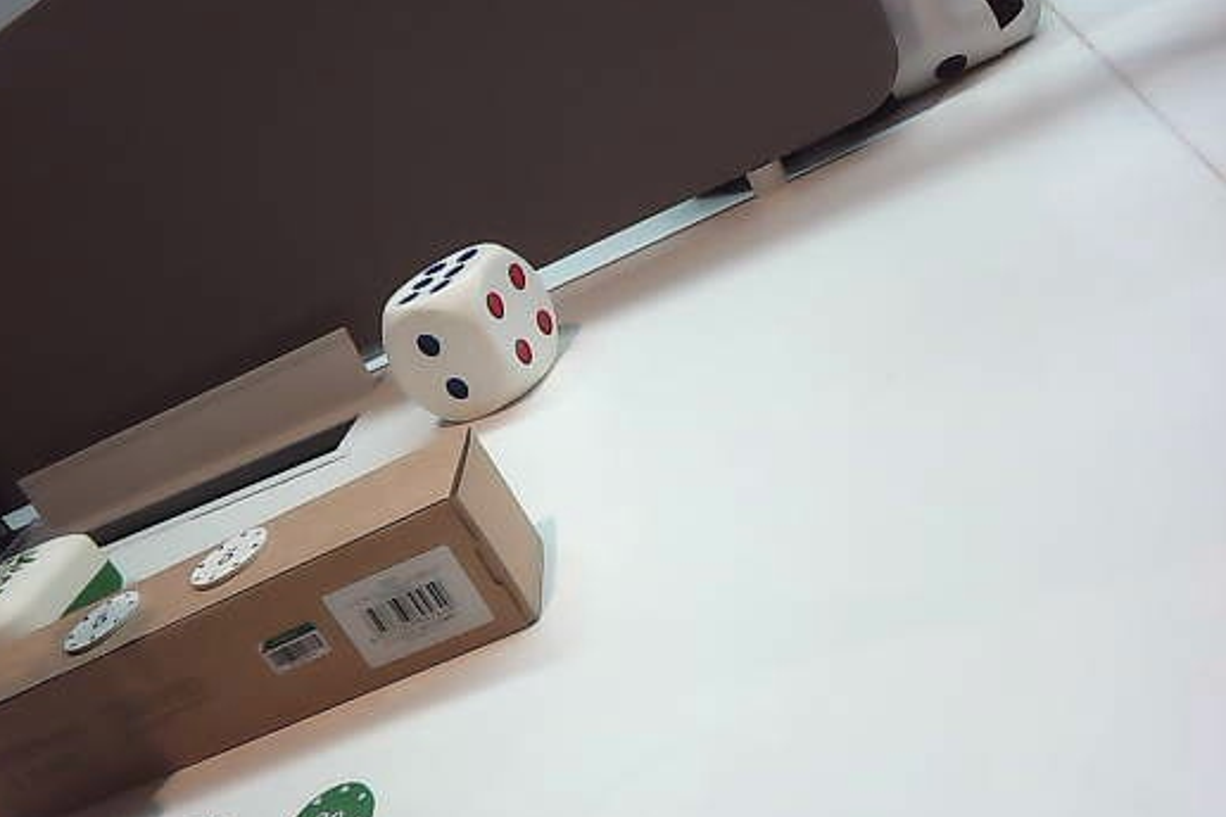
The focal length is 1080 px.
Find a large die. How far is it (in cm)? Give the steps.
Pixel: (471, 326)
Opposite edges: (395, 378), (543, 289)
Size in the image = sqrt((543 - 395)^2 + (378 - 289)^2) = 173 px
True size ≈ 10.8 cm
Distance = focal length * true size / size in the image = 1080 * 10.8 / 173 = 67.4 cm
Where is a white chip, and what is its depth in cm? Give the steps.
Pixel: (234, 552)
Opposite edges: (193, 585), (262, 531)
Size in the image = sqrt((262 - 193)^2 + (585 - 531)^2) = 88 px
True size ≈ 3.8 cm
Distance = focal length * true size / size in the image = 1080 * 3.8 / 88 = 46.6 cm
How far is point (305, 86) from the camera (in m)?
0.748
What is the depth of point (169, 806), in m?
0.470
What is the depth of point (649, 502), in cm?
47.5
